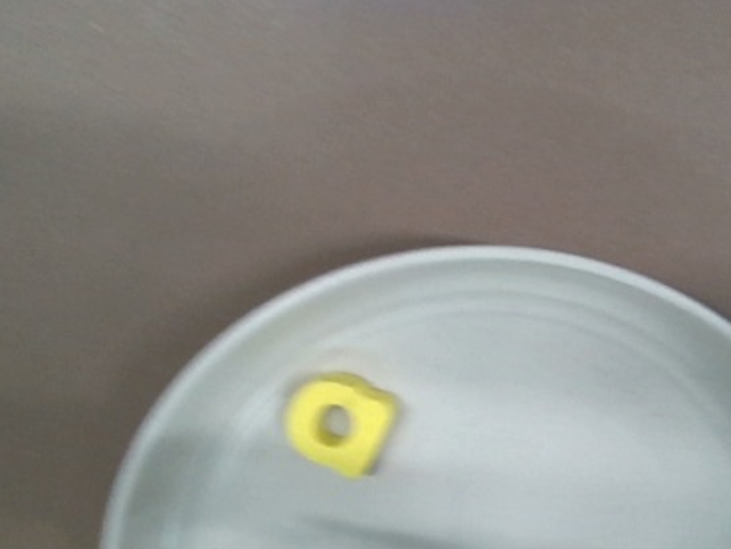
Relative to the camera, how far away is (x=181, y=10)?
0.658ft

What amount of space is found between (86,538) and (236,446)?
0.196 feet

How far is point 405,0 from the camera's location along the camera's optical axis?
0.631 feet

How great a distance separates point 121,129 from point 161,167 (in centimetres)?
1.3

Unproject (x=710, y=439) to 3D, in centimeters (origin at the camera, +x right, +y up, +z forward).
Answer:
(9.0, -4.3, 18.9)

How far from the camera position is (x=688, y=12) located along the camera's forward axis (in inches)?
7.20

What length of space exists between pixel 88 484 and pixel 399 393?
0.312 feet

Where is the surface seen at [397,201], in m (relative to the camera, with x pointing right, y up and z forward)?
(0.009, 0.019, 0.200)

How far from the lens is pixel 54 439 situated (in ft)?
0.736

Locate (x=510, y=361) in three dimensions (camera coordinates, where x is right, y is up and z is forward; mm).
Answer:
(38, -23, 197)

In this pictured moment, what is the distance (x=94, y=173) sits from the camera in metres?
0.210

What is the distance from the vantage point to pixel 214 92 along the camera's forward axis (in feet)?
0.664

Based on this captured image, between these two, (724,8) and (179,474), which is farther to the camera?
(179,474)

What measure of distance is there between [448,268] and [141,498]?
3.90 inches

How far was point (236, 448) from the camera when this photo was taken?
20.8 centimetres

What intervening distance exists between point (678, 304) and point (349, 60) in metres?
0.100

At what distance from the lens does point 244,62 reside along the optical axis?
200 millimetres

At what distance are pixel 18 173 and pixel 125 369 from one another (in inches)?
2.26

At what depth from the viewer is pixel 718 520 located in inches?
7.63

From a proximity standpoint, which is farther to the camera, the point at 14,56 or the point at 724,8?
the point at 14,56
